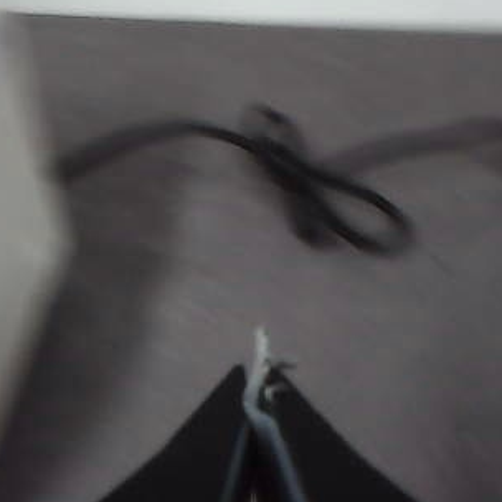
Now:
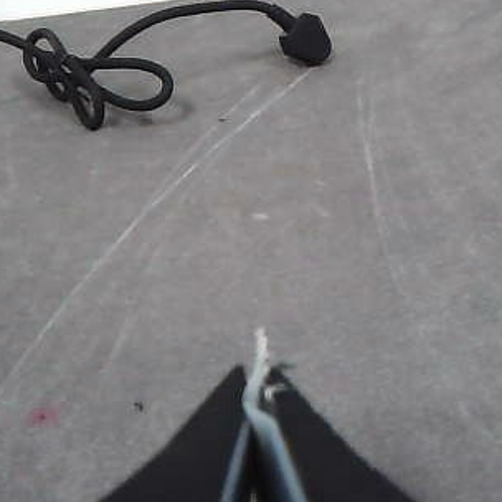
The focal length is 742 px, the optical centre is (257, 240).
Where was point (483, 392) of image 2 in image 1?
out of view
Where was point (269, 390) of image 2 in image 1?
on the gripper
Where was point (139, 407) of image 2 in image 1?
out of view
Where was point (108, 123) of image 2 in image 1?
[330, 239]
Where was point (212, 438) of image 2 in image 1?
on the gripper
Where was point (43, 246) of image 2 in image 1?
hidden
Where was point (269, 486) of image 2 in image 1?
on the gripper
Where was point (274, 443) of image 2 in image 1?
on the gripper
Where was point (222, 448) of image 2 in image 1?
on the gripper
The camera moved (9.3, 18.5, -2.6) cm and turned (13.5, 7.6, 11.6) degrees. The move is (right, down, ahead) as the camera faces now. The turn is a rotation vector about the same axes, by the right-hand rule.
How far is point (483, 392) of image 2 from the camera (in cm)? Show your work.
Match in image 1: out of view, so can't triangulate
Estimated depth ~ 27.2 cm
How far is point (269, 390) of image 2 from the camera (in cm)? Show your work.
Match in image 1: it moves with the camera, so can't triangulate
Estimated depth ~ 11.5 cm
